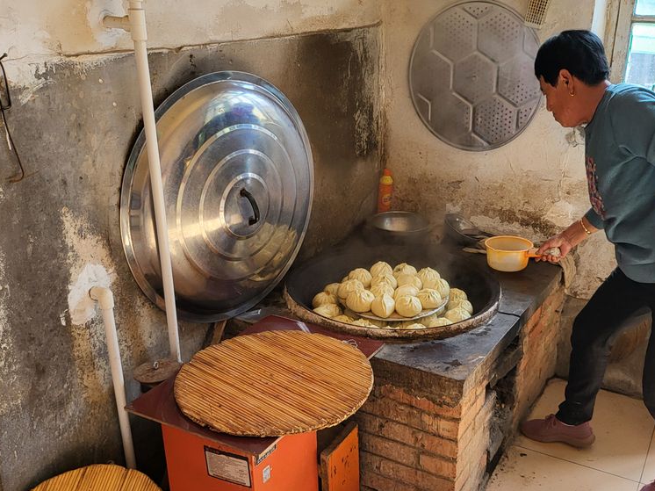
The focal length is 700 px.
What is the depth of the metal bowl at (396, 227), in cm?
377.5
